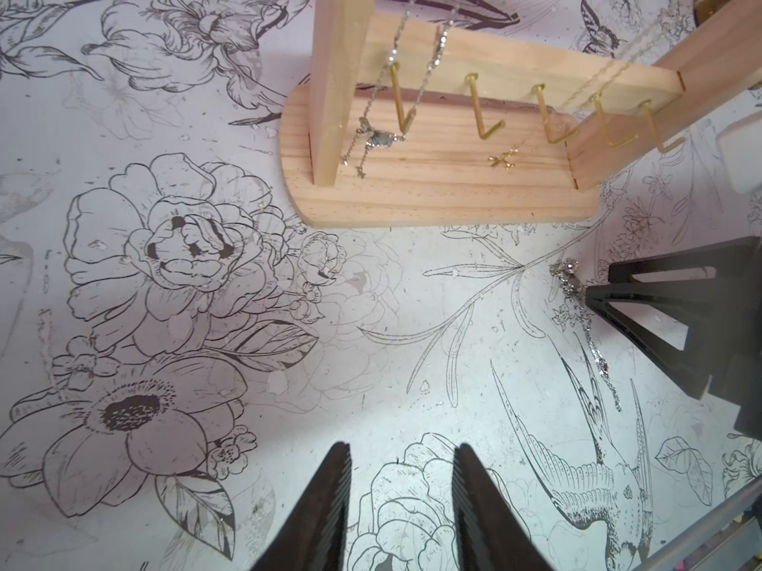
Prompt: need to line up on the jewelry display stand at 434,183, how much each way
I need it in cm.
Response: right: 2.1 and up: 4.3

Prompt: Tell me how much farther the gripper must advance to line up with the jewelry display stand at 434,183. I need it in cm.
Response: 16.8

